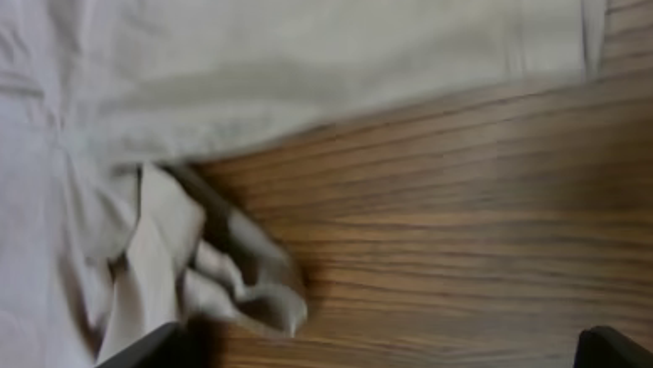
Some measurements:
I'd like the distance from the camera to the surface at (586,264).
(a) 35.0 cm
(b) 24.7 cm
(b) 24.7 cm
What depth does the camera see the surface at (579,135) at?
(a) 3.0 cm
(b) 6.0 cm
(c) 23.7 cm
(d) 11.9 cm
(c) 23.7 cm
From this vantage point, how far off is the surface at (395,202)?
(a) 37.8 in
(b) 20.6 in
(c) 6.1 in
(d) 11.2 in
(d) 11.2 in
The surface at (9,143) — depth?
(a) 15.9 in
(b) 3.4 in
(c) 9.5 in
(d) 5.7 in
(a) 15.9 in
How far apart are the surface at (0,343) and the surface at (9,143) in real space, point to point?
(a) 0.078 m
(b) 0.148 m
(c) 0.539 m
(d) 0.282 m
(b) 0.148 m
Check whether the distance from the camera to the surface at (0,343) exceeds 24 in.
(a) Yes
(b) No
(b) No
